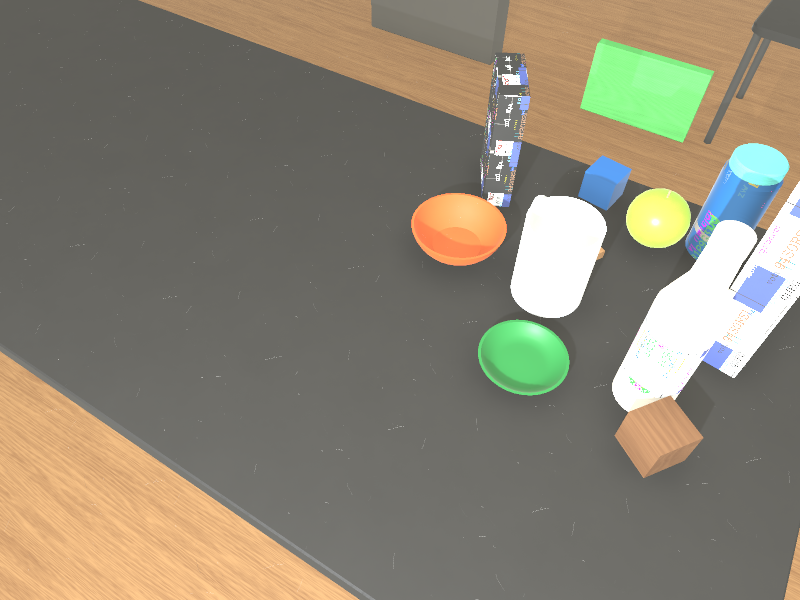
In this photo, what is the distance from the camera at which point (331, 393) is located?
648 mm

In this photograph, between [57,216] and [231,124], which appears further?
[231,124]

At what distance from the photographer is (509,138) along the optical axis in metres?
0.745

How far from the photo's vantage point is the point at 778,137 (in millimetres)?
2430

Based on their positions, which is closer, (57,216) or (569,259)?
(569,259)

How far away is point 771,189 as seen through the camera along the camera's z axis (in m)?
0.668

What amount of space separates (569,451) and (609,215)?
1.150ft

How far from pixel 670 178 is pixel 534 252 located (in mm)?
1859

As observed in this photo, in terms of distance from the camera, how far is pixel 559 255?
63.6 cm

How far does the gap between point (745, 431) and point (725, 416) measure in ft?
0.073

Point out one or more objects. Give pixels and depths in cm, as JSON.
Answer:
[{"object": "bowl", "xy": [458, 228], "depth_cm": 79.8}, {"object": "jar", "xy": [739, 192], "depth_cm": 67.7}]

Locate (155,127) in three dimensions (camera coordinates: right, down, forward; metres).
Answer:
(-0.362, -0.255, 0.931)

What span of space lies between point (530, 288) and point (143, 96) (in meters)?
0.687

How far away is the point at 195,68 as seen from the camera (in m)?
1.033

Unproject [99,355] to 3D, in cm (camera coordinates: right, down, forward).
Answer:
(-32.2, 6.0, 67.5)

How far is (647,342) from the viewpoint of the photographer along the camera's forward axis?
0.568 meters

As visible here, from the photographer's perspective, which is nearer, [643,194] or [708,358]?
[708,358]

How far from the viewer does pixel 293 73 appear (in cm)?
102.7
